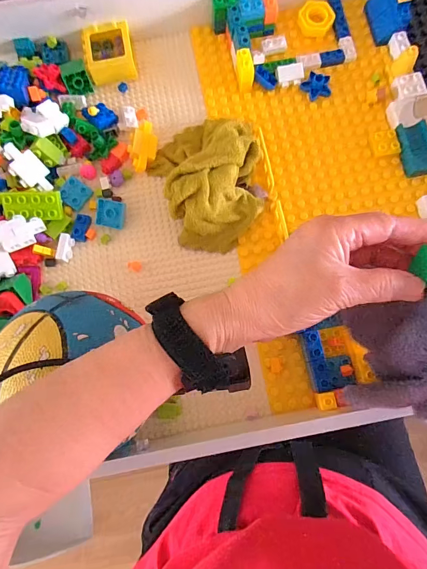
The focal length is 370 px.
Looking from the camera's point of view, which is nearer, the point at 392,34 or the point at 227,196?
the point at 227,196

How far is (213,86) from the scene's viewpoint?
0.489 metres

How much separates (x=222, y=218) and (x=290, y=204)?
3.70 inches

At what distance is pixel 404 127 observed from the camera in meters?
0.451

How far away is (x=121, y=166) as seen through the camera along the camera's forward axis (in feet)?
1.507

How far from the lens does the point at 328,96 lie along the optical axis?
0.479 metres

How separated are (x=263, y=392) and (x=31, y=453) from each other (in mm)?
249

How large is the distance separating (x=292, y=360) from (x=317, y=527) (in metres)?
0.155

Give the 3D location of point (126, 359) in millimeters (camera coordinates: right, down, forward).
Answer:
(-51, 45, 217)

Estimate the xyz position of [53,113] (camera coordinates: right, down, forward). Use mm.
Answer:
(-190, -203, 437)

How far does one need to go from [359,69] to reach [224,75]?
18.0 centimetres

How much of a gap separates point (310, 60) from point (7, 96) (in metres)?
0.377

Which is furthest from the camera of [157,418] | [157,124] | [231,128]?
[157,124]

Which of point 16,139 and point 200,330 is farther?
point 16,139

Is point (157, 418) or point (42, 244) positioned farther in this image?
point (42, 244)

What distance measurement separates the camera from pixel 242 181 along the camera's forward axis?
0.436 m

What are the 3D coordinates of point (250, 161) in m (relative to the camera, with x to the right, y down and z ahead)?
(0.043, -0.143, 0.427)

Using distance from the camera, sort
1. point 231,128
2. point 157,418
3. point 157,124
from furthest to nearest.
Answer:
point 157,124 > point 231,128 > point 157,418

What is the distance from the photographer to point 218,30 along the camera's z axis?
0.502 meters

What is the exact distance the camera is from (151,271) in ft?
1.427

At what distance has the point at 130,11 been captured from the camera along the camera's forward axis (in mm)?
494

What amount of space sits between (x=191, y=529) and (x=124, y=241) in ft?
1.041

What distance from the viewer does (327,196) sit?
45.0cm
